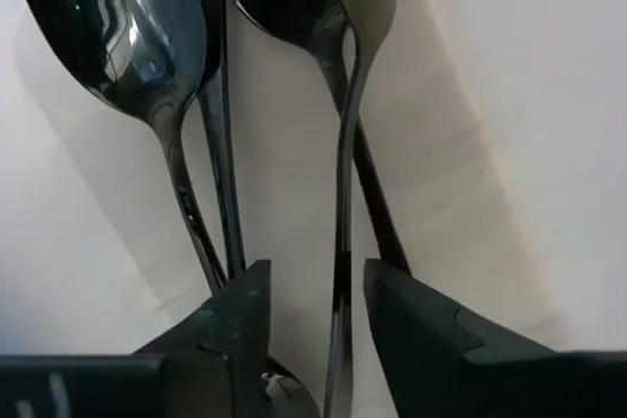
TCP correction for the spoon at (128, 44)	left: 4 centimeters and up: 6 centimeters
